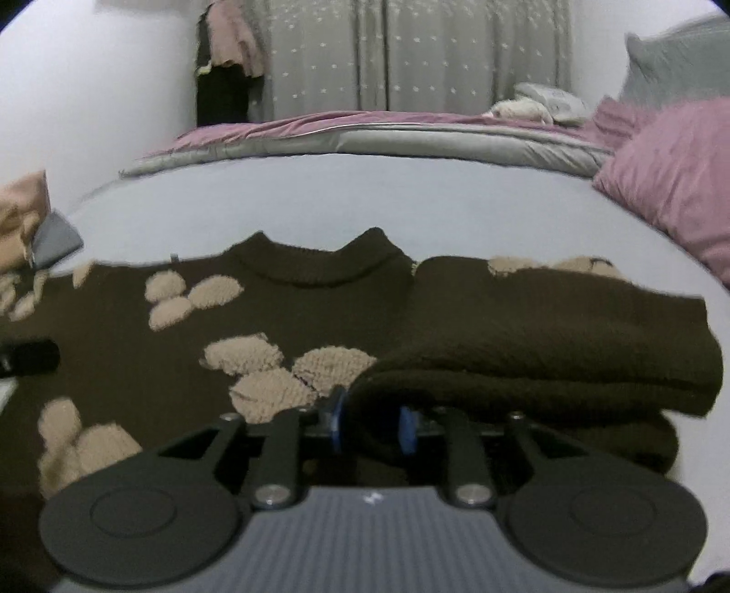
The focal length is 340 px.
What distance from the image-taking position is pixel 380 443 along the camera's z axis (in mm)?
116

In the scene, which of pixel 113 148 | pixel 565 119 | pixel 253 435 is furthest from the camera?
pixel 113 148

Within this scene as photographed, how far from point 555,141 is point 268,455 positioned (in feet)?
3.076

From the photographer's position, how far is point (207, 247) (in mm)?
356

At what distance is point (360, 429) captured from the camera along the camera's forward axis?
4.53 inches

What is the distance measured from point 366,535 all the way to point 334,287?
197mm

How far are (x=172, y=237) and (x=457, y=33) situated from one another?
2226 mm

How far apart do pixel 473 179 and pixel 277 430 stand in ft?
2.025

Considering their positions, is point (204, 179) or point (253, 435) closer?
point (253, 435)

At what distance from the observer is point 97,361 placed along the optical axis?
175 mm

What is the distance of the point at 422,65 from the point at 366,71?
37.3cm

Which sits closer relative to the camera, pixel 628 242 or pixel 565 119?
pixel 628 242

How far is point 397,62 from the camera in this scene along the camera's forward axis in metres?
1.774

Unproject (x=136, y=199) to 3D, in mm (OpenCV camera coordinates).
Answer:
(-588, -286, 664)

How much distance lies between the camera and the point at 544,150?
704 millimetres

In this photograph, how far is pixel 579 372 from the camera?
0.330ft

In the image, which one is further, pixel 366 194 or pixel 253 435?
pixel 366 194

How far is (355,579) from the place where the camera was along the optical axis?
37 millimetres

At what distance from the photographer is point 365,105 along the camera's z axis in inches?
77.71

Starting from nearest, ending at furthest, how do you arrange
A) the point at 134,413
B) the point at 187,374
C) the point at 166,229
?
the point at 134,413
the point at 187,374
the point at 166,229

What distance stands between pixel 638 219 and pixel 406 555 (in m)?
0.657

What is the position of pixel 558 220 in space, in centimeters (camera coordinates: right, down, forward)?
(25.7, -12.9, 40.8)

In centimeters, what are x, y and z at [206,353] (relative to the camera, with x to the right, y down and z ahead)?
(-9.6, 2.3, 18.0)
